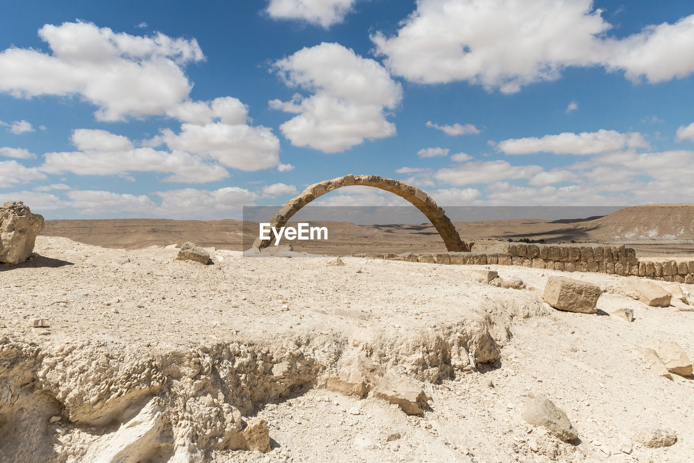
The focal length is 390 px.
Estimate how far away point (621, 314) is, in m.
6.354
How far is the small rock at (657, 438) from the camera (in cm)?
361.1
